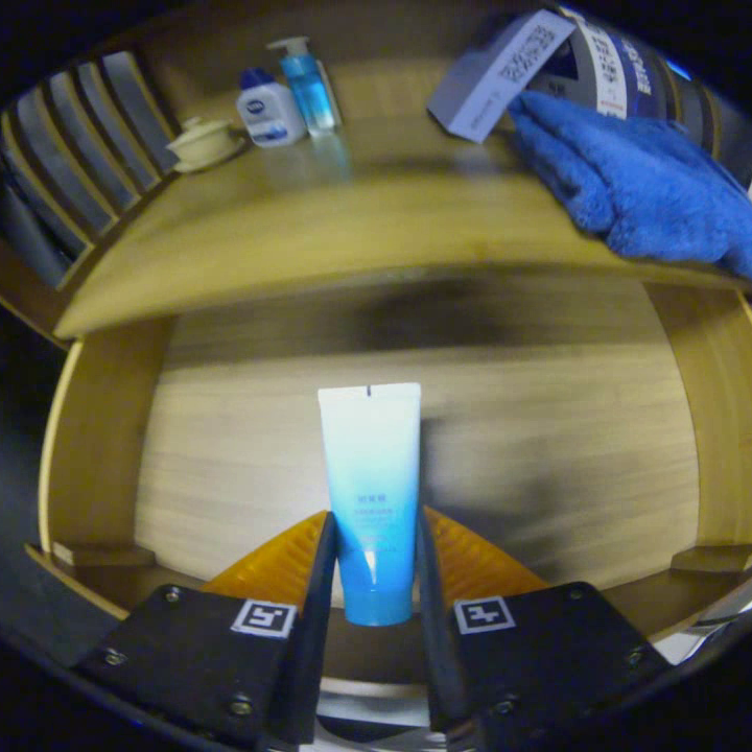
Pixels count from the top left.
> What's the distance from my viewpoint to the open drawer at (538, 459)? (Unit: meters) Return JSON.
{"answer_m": 0.230}
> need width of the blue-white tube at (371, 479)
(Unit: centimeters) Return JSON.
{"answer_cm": 3.5}
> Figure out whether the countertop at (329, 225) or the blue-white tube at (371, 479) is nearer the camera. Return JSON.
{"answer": "blue-white tube"}
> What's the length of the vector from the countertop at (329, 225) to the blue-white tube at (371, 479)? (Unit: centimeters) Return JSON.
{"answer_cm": 16.1}
